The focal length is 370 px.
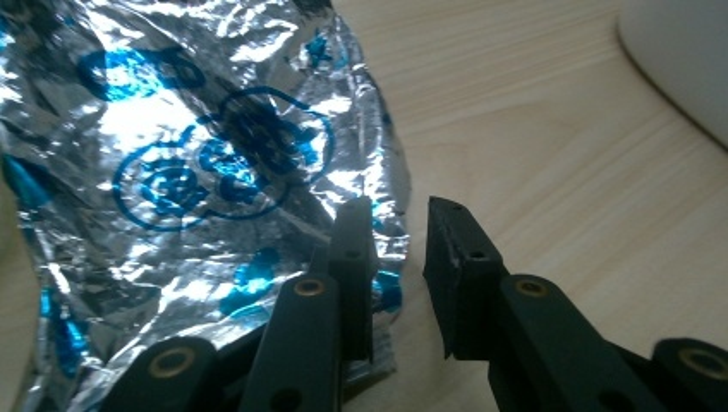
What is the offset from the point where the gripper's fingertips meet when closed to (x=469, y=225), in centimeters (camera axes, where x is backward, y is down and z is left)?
(2.9, -0.3, -1.4)

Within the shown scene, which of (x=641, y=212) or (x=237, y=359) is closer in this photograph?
(x=237, y=359)

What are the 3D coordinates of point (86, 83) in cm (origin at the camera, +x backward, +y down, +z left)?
(-9.7, -3.2, 7.3)

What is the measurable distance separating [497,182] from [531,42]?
9.3 cm

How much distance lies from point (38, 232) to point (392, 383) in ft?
0.301

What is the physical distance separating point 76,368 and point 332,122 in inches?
3.32

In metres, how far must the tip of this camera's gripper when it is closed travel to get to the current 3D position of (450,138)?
0.052

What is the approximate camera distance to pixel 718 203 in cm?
14.6

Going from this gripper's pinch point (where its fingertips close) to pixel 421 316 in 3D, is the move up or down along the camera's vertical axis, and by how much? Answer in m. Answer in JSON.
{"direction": "down", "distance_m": 0.022}

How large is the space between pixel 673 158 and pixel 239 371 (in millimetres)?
184

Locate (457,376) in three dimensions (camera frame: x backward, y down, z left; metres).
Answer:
(-0.101, 0.047, -0.025)

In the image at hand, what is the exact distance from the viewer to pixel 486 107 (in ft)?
0.513

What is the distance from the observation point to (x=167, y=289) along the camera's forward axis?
0.084 metres

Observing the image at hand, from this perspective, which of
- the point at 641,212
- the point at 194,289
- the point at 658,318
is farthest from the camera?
the point at 641,212

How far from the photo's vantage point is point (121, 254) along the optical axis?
0.086 meters

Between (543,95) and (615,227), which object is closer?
(615,227)

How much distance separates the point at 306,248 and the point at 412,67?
0.346ft

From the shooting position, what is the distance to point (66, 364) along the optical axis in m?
0.074

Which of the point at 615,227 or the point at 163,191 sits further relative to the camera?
the point at 615,227

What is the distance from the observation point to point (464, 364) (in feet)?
0.339

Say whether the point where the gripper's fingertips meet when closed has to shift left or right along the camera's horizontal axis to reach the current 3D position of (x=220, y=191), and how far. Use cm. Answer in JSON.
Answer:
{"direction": "left", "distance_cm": 4.6}

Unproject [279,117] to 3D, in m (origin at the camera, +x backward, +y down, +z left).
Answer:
(-0.108, -0.026, 0.025)

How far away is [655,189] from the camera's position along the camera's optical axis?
0.145 metres

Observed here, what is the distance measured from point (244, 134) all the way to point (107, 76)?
39mm

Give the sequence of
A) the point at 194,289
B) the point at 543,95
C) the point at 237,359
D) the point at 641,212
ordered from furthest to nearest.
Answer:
the point at 543,95
the point at 641,212
the point at 194,289
the point at 237,359

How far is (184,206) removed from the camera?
92 millimetres

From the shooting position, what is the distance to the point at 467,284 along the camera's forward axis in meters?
0.073
